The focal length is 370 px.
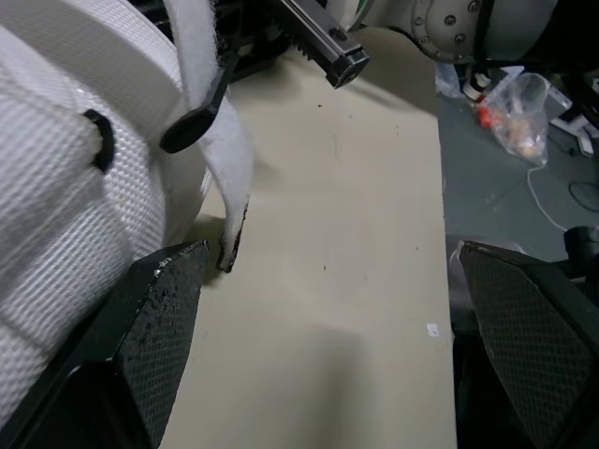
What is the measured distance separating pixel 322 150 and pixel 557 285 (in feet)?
0.374

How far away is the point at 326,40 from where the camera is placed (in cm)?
12.2

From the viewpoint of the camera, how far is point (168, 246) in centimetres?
9.1

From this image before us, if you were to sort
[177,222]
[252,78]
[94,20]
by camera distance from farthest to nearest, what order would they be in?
[252,78], [177,222], [94,20]

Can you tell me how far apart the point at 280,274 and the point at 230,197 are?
1.61 inches

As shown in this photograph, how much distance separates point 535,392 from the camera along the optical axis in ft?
0.225

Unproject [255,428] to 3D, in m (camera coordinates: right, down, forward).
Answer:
(-0.013, 0.056, 0.102)

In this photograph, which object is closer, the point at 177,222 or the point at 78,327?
the point at 78,327

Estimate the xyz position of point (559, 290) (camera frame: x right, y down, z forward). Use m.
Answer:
(0.048, 0.012, 0.068)

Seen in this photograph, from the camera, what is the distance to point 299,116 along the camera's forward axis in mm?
171

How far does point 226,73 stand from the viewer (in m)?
0.084

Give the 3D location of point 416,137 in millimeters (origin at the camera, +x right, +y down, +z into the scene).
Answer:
(62, -47, 198)

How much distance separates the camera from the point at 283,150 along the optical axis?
0.158 metres

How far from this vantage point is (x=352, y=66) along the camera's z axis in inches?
4.75

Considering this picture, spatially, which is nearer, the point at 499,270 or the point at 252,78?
the point at 499,270

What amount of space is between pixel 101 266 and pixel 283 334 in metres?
0.068

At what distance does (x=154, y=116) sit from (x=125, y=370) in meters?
0.054

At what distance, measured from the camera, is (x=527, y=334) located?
0.235 feet

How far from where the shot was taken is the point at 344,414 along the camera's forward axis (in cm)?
11.5

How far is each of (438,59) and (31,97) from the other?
221mm

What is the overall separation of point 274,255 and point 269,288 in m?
0.012

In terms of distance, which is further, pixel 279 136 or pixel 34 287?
pixel 279 136

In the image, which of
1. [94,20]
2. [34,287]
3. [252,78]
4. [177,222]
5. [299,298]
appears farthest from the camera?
[252,78]
